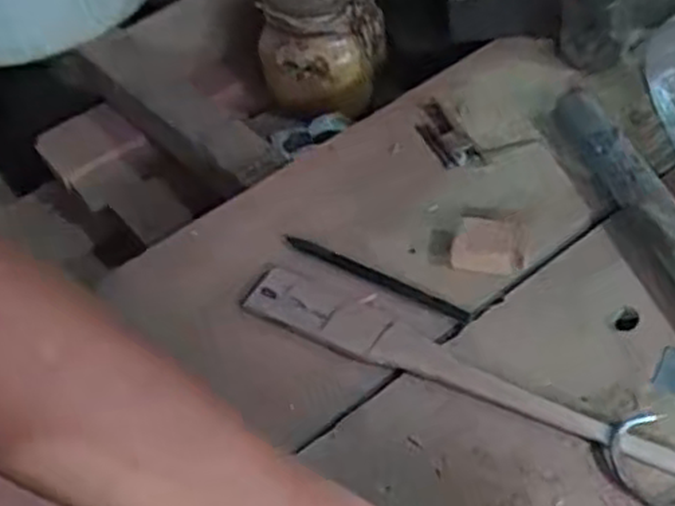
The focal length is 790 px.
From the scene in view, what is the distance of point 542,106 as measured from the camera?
23.02 inches

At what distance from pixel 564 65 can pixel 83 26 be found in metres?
0.48

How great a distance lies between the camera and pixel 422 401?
0.46m

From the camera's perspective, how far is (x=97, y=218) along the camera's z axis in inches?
31.69

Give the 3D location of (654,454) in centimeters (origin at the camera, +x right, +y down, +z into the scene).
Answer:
(16.8, 10.7, 40.4)

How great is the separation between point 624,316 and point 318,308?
0.19 metres

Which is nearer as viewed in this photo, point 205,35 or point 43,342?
point 43,342

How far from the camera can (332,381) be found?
471 millimetres

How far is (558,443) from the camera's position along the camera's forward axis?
421 mm

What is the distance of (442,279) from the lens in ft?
1.64

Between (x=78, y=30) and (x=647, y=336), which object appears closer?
(x=647, y=336)

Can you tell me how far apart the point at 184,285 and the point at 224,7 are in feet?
1.25

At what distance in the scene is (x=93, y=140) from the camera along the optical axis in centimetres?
80.0

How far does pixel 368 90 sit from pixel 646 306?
364mm

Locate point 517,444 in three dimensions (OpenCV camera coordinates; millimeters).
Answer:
(99, 105, 426)

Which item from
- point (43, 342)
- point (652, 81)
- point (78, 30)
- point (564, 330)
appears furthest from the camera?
point (78, 30)

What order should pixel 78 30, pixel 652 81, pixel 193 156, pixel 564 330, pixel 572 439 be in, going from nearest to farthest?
pixel 572 439
pixel 564 330
pixel 652 81
pixel 193 156
pixel 78 30

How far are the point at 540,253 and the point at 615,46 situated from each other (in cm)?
20.6

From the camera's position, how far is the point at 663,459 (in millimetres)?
402

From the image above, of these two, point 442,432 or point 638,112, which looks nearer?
point 442,432

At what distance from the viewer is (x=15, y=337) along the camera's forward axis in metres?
0.28

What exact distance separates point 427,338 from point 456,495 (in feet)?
0.33

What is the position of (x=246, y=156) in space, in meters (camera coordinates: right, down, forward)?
(-0.076, -0.082, 0.686)
